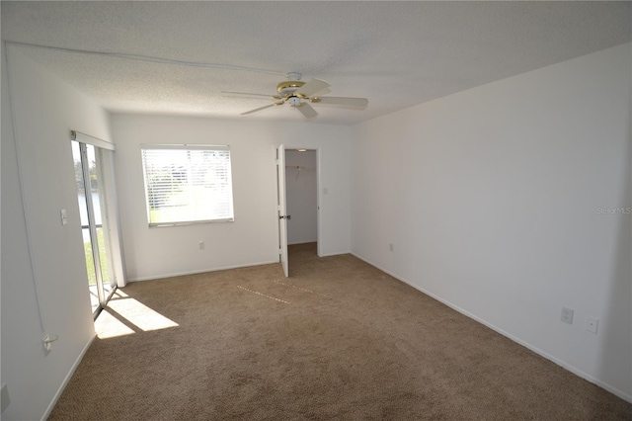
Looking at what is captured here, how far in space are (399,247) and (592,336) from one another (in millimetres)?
2204

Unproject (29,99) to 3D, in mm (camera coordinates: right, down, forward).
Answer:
(-1990, -771, 1948)

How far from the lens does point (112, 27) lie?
1.57 m

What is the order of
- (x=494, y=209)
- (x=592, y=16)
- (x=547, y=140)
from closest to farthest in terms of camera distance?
(x=592, y=16) → (x=547, y=140) → (x=494, y=209)

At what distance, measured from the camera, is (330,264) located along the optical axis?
4840 mm

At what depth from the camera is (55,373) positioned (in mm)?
2010

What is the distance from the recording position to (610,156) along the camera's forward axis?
194cm

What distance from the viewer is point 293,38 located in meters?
1.72

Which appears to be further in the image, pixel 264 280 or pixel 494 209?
pixel 264 280

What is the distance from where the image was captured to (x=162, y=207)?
13.9ft

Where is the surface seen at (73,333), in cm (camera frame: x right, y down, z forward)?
(-200, 101, 231)

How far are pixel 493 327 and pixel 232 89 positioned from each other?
349 cm

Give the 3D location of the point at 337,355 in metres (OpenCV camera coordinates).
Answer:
(0.18, 1.25, 2.43)

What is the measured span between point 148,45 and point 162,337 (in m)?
2.52

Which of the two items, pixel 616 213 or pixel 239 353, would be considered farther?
pixel 239 353

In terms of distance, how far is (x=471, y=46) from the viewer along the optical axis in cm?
188

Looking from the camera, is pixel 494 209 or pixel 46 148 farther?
pixel 494 209

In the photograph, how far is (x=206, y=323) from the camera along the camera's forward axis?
2986 mm

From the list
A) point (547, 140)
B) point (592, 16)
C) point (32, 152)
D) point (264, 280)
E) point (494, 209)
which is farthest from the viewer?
point (264, 280)

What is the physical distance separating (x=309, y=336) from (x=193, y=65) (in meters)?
2.53

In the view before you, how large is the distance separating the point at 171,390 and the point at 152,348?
669 millimetres

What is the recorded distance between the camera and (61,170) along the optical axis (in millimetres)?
2318

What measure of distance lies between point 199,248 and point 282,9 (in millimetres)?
3830
